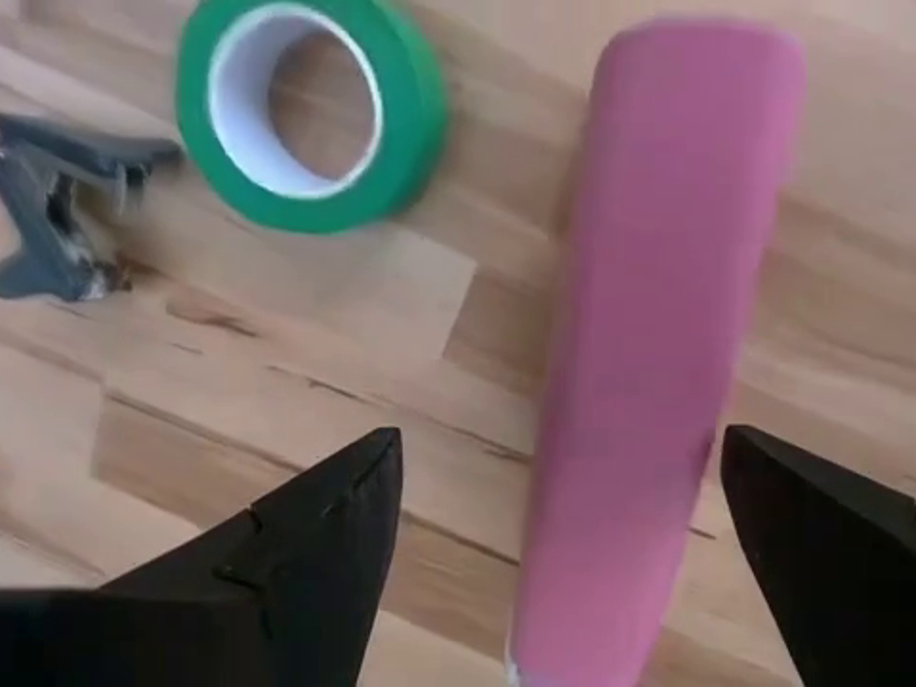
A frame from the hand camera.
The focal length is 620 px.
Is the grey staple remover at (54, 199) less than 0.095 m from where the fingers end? no
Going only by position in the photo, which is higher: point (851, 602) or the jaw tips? the jaw tips
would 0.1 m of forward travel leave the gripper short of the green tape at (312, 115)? no
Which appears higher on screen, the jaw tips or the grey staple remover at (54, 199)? the grey staple remover at (54, 199)
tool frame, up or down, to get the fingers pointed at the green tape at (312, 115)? up
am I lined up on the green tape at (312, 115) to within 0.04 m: no
